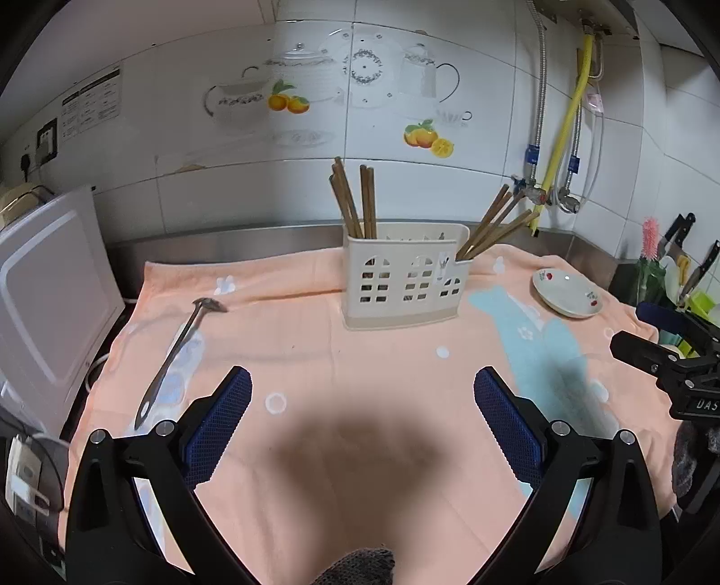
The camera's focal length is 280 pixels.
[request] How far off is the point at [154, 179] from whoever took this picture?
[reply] 13.6 inches
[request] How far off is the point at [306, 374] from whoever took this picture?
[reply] 12.8 inches
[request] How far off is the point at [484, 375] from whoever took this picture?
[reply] 4.0 inches
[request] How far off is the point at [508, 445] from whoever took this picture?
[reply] 2.9 inches
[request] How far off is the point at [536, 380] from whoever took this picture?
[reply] 12.8 inches
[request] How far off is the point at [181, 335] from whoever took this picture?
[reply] 12.6 inches
